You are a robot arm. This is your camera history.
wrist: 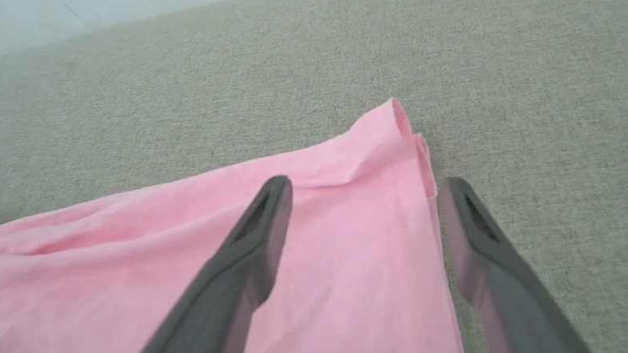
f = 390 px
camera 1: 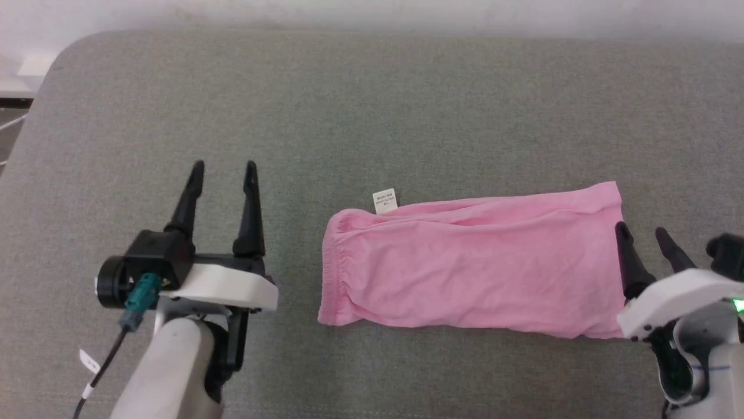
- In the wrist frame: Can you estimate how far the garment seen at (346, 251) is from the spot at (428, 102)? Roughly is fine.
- about 10 cm
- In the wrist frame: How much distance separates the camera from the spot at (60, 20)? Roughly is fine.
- about 61 cm
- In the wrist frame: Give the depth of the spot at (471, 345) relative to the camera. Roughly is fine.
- about 14 cm
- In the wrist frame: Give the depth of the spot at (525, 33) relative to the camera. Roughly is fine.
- about 22 cm
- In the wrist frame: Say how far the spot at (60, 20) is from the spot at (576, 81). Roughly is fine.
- about 69 cm
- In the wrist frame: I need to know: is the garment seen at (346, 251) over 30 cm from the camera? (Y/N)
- N
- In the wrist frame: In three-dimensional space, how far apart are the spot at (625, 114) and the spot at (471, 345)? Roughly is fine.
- about 14 cm
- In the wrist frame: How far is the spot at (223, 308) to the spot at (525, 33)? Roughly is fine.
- about 24 cm
